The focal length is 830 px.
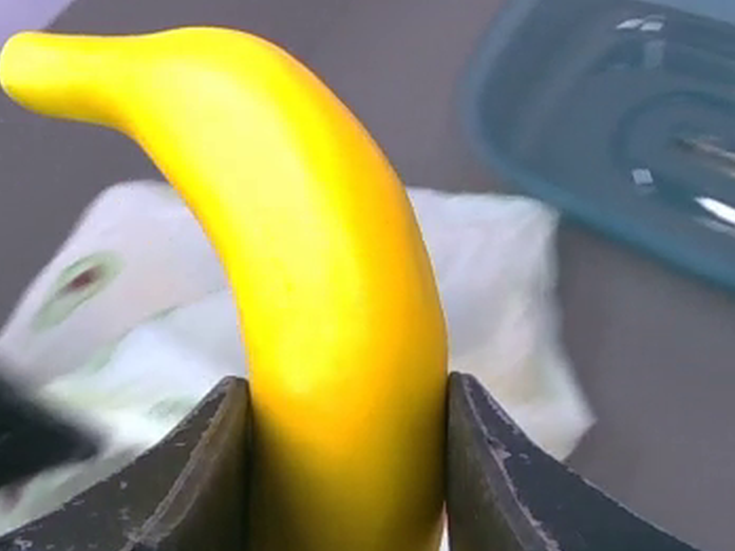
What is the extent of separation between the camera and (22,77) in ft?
0.500

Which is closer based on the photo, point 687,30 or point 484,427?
point 484,427

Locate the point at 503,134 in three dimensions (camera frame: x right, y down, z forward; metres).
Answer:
(0.097, -0.100, 0.589)

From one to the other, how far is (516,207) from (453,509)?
404mm

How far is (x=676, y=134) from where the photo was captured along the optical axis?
1.937 ft

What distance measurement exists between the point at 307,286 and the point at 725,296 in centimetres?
46.2

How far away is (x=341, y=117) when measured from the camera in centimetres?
13.8

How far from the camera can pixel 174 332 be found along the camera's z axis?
0.357 meters

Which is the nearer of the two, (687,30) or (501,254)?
(501,254)

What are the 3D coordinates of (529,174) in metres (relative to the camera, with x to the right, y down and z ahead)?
(0.103, -0.065, 0.529)

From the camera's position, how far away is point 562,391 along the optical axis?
1.524 ft

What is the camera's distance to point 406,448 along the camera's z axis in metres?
0.125

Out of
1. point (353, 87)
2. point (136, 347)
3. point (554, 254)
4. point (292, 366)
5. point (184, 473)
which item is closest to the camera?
point (184, 473)

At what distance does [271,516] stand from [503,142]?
49.0 cm

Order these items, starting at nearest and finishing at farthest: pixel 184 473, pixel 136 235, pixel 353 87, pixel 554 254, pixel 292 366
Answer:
pixel 184 473 < pixel 292 366 < pixel 136 235 < pixel 554 254 < pixel 353 87

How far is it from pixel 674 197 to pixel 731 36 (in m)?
0.153

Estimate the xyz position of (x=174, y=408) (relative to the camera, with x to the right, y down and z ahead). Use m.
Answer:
(-0.081, 0.056, 0.346)

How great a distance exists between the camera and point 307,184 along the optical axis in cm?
12.8

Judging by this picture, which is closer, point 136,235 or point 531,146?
point 136,235

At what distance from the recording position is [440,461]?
0.133 metres

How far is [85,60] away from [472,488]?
10.1 cm

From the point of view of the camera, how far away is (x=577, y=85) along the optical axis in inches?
24.81
